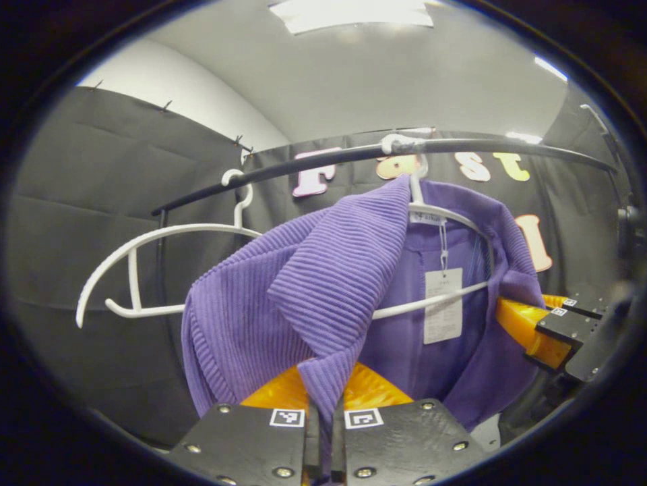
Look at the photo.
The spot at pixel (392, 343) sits 7.3 inches from the camera.
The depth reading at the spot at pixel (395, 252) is 5.0 inches.
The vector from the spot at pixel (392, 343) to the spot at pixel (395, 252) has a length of 4.8 inches.
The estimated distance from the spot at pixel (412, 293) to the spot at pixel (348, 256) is 4.5 inches.
